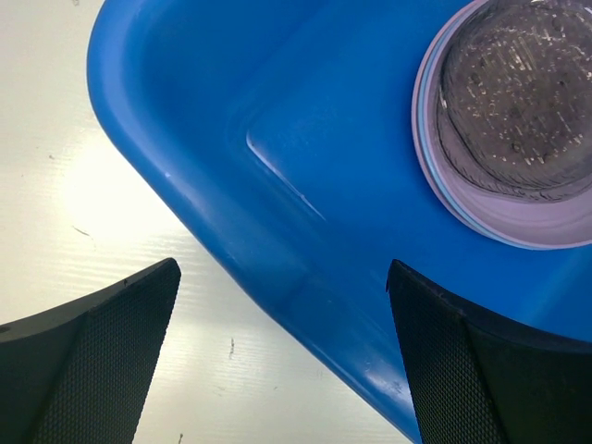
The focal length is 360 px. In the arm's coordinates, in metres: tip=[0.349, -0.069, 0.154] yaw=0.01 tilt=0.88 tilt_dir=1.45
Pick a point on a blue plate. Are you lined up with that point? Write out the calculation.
Blue plate: pixel (260, 111)
Where the gripper would land, going straight down: (281, 265)
Offset right in the picture ≈ -0.002 m
Offset up in the picture ≈ 0.102 m
Picture right, in the arm's axes = (cos(yaw), sin(yaw)) = (cos(0.01), sin(0.01)) = (1.000, 0.010)
Picture up, in the arm's axes = (-sin(yaw), cos(yaw)) = (-0.010, 1.000)
Move = offset right × picture right + offset up × picture up = -0.002 × (1.000, 0.010) + 0.102 × (-0.010, 1.000) = (-0.003, 0.102) m
Goal = tip + move = (0.349, -0.069) + (-0.003, 0.102) = (0.346, 0.033) m
Distance to move = √((-0.003)² + 0.102²) = 0.102 m
Lined up (within 0.02 m)? 0.102 ≥ 0.02, so no
